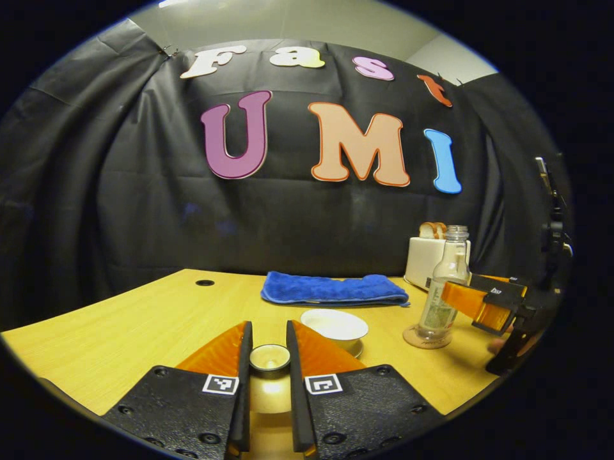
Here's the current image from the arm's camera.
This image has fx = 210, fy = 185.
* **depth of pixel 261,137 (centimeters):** 48.9
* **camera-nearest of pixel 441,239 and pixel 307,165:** pixel 441,239
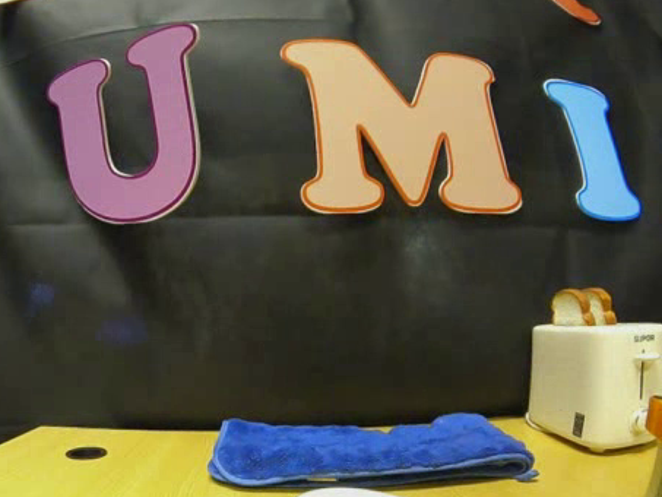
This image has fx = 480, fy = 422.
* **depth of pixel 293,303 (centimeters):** 62.7
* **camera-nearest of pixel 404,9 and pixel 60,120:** pixel 60,120
